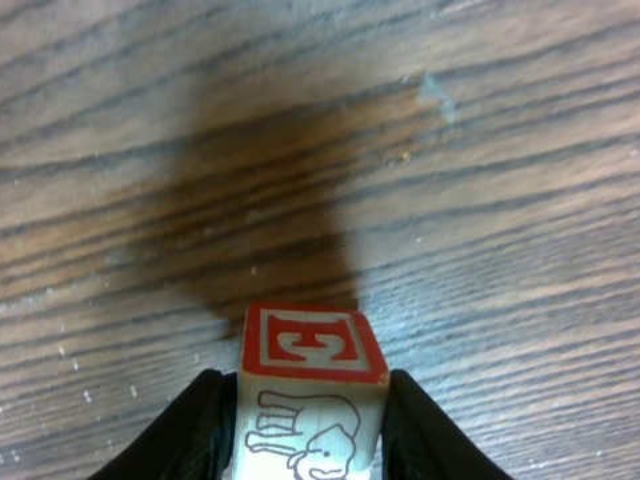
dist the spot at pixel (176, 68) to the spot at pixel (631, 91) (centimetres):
10
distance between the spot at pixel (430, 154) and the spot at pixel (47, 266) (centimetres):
10
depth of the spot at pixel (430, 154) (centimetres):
10
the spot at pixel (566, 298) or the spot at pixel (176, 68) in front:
spot at pixel (176, 68)
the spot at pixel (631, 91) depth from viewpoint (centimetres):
10
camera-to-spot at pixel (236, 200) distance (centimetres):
10
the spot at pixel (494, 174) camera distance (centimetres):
10
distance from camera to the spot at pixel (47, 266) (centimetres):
10
